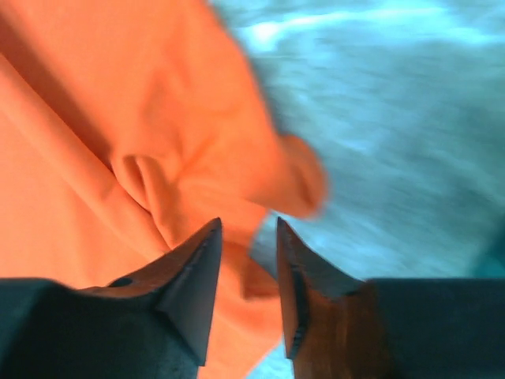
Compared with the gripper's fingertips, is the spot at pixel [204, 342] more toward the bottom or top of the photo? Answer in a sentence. The spot at pixel [204, 342] is closer to the bottom edge than the gripper's fingertips.
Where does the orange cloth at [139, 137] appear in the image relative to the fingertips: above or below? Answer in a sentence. In the image, the orange cloth at [139, 137] is above the fingertips.
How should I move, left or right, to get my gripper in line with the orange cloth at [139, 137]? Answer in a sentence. It's left for the orange cloth at [139, 137].
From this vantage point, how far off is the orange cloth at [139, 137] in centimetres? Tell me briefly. Maybe 17.0 cm.
